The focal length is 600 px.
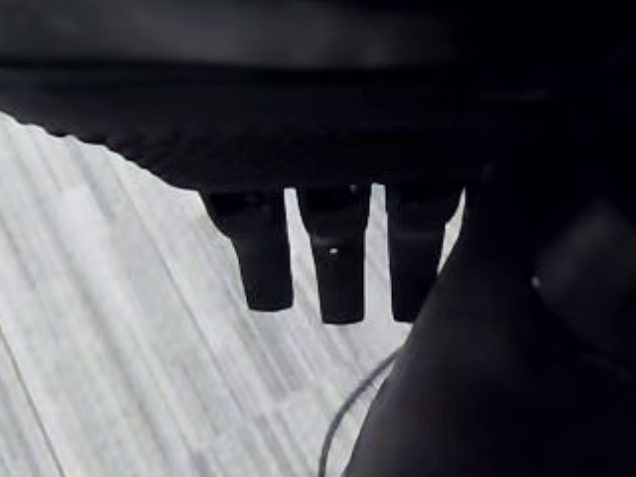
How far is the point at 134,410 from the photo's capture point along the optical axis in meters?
0.624

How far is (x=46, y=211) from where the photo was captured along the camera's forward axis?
2.410ft

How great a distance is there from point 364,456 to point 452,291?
0.031 meters

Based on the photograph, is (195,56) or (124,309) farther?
(124,309)

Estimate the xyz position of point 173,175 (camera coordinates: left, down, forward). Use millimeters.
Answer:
(18, -7, 80)

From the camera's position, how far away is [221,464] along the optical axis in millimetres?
588

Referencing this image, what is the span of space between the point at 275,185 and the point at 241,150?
0.011 m

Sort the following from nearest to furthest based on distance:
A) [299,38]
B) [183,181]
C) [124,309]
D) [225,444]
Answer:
1. [299,38]
2. [183,181]
3. [225,444]
4. [124,309]

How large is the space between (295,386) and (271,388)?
0.082 feet

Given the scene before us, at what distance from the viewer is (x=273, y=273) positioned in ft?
0.472

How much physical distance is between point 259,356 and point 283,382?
38 millimetres

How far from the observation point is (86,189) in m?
0.738

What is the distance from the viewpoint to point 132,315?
668 millimetres

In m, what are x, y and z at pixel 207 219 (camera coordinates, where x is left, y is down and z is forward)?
(0.121, -0.019, 0.701)

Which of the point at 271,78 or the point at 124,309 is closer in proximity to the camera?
the point at 271,78

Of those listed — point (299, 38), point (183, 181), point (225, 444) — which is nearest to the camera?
point (299, 38)

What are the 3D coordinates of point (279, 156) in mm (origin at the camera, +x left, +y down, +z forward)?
(4, -8, 66)

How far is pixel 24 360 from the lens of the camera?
2.182ft

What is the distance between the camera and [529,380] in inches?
2.45

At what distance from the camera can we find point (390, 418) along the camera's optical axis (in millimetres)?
78

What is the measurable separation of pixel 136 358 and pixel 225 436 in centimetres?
13.0

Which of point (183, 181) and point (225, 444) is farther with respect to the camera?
point (225, 444)

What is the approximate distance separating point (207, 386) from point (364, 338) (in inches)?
6.69
